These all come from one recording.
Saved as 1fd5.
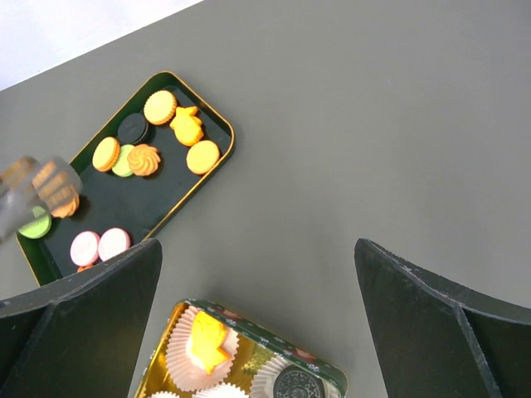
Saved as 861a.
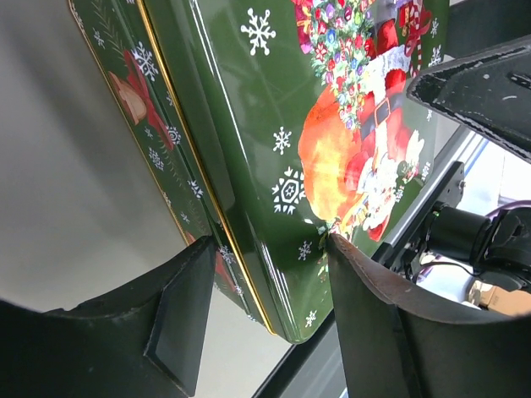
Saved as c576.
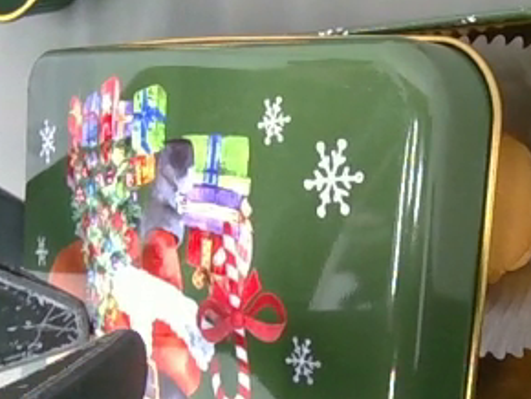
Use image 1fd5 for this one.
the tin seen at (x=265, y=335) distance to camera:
11.7 in
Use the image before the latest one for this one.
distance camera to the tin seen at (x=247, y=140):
4.0 in
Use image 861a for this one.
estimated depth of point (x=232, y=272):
5.8 in
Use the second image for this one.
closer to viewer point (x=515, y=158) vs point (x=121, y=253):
Point (x=121, y=253)
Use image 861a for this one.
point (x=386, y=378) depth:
2.9 in
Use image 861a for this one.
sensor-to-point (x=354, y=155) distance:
5.8 in
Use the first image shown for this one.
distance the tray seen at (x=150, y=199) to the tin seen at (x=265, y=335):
9.0 in
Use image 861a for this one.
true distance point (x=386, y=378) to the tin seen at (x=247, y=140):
2.9 in
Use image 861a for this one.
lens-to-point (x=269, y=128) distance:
4.2 in
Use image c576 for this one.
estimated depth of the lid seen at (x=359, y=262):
4.9 in
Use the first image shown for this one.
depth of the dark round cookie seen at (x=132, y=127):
17.5 in
